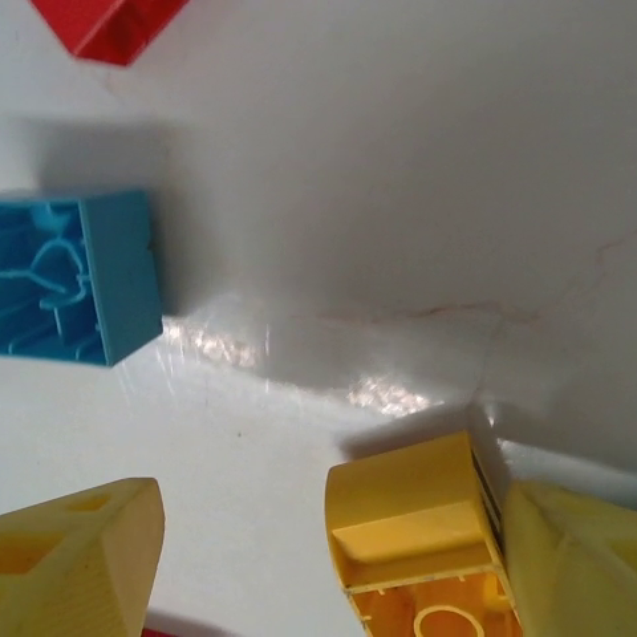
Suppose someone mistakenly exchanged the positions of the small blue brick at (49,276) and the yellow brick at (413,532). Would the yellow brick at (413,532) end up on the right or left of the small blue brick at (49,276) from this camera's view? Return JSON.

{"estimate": "left"}

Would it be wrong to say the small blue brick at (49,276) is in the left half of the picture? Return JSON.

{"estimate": "no"}

